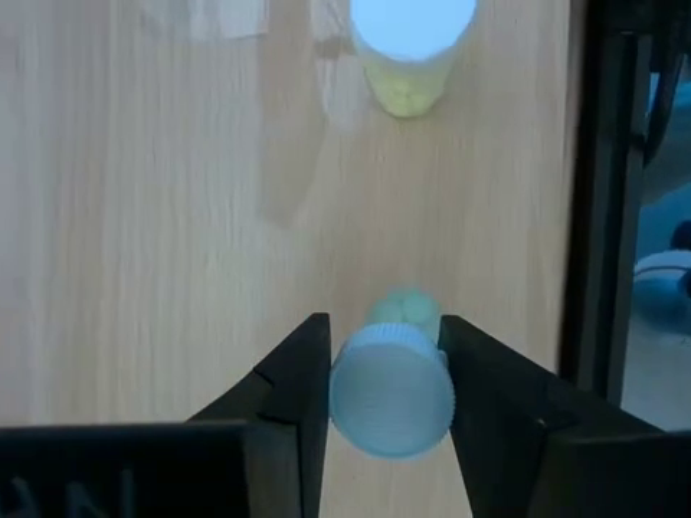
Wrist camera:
Roughly how much farther back than the small green medicine bottle @ (387, 403) is the point at (544, 292)? (in cm)
=> 6.6 centimetres
the point at (219, 432) or the point at (543, 380) nearer to camera
=> The point at (219, 432)
Which of the point at (529, 33) and the point at (577, 226) is at the greater distance from the camera?
=> The point at (577, 226)
